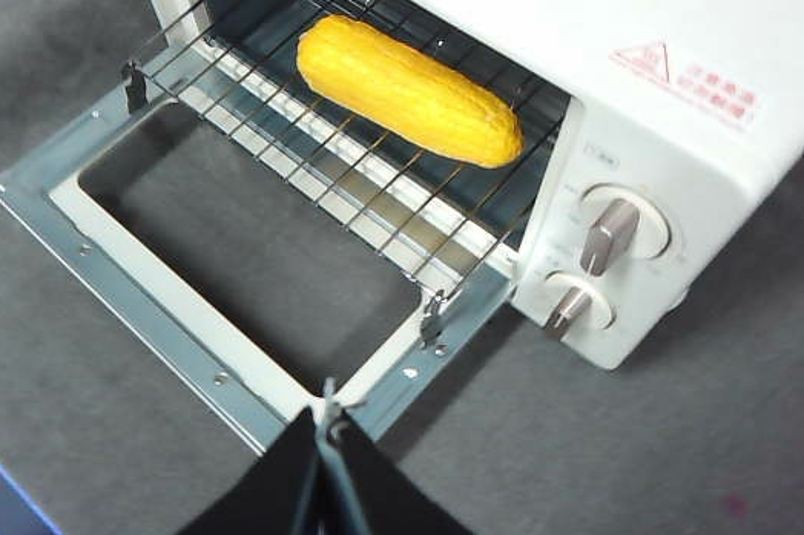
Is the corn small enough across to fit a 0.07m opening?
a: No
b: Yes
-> b
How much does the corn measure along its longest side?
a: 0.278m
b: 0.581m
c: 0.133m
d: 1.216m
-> c
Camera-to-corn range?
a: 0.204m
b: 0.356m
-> b
